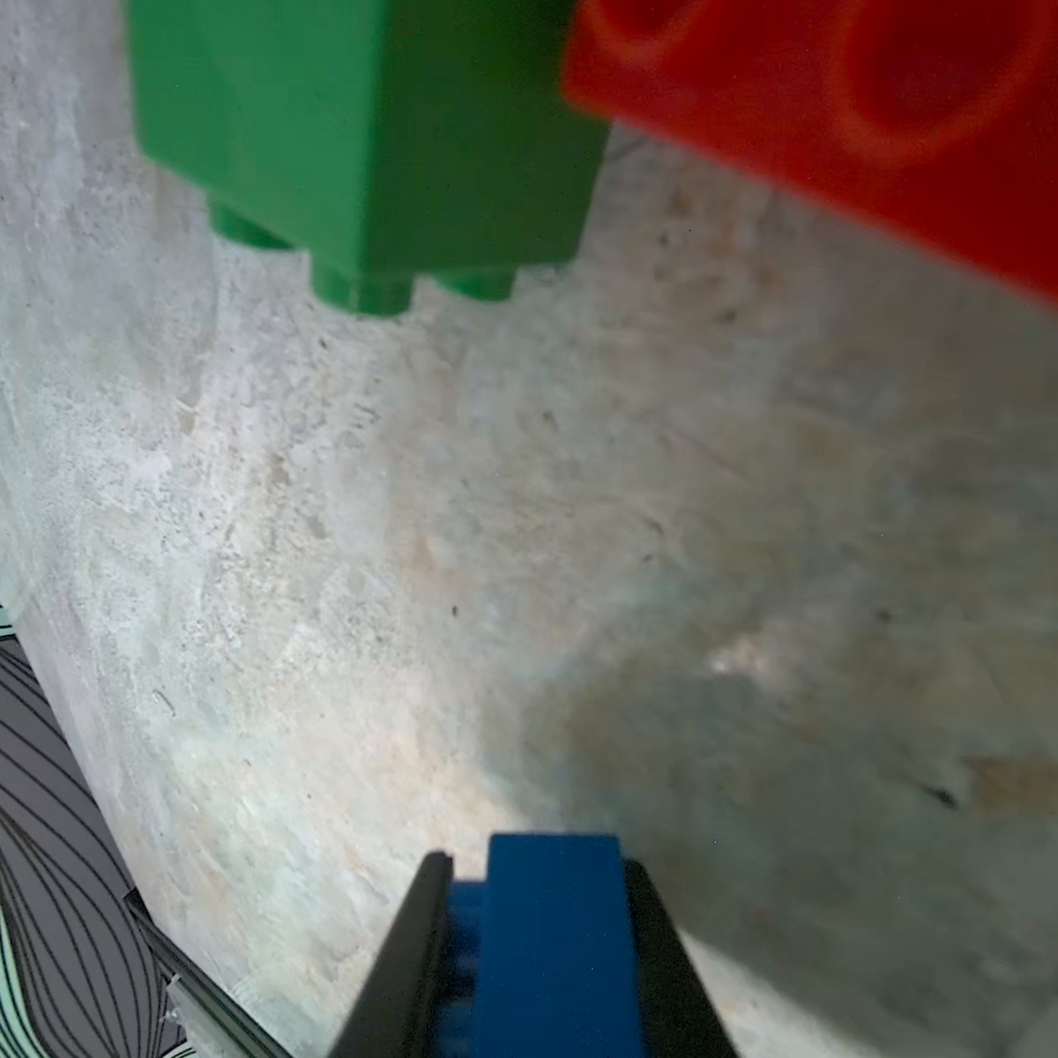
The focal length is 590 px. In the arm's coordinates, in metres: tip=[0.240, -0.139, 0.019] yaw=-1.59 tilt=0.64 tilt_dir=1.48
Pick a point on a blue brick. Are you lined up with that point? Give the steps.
Blue brick: at (552, 944)
Spot straight below the gripper: (565, 826)
Offset right in the picture ≈ 0.015 m, after correcting for the viewing angle (in raw pixels, the point is left of the landing spot)
Offset up in the picture ≈ 0.016 m, after correcting for the viewing angle (in raw pixels, the point is below the landing spot)
Picture right, in the arm's axes = (cos(yaw), sin(yaw)) = (cos(-1.59), sin(-1.59)) = (-0.019, -1.000)
Picture up, in the arm's axes = (-sin(yaw), cos(yaw)) = (1.000, -0.019)
Move = offset right × picture right + offset up × picture up = 0.015 × (-0.019, -1.000) + 0.016 × (1.000, -0.019) = (0.016, -0.015) m
New position = tip + move = (0.240, -0.139) + (0.016, -0.015) = (0.256, -0.154) m
Length of the move = √(0.016² + (-0.015)²) = 0.022 m
Lined up (within 0.02 m)? 0.022 ≥ 0.02, so no
